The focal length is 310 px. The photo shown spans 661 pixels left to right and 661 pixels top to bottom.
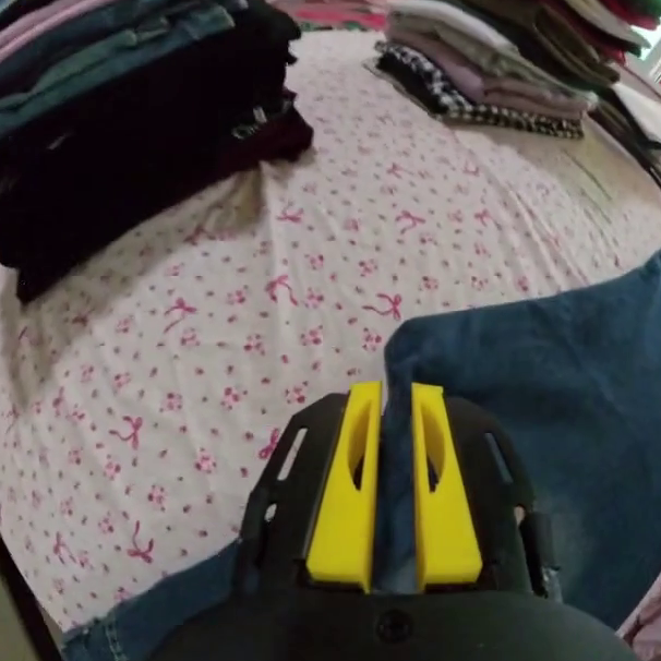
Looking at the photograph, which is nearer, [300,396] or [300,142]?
[300,396]

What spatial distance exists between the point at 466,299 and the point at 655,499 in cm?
29.1

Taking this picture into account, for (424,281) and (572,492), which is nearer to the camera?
(572,492)

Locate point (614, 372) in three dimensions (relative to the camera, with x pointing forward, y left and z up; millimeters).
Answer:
(214, -275, -28)

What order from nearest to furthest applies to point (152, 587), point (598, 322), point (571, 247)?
point (152, 587)
point (598, 322)
point (571, 247)

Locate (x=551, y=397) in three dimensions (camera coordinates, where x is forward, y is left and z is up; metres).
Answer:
(0.205, -0.181, -0.050)

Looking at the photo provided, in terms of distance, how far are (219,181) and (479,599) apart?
409 millimetres

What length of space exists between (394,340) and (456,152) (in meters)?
0.325

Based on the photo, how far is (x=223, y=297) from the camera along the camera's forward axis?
0.275 metres

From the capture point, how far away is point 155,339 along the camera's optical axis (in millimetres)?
261

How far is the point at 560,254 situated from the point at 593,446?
0.761ft

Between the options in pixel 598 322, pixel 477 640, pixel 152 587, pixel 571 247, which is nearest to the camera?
pixel 477 640

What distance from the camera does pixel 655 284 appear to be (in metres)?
0.255

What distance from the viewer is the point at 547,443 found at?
0.191 metres

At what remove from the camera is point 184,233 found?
310mm

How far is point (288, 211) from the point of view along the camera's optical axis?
317 millimetres

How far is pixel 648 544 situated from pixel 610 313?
252mm

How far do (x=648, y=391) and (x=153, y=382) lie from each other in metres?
0.487

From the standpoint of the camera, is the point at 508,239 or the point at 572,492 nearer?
the point at 572,492

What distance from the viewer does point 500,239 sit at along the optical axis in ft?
0.999

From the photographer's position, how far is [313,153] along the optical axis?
1.190ft

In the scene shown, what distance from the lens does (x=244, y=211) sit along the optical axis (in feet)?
1.044

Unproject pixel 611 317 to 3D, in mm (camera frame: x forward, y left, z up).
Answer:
(236, -290, 29)
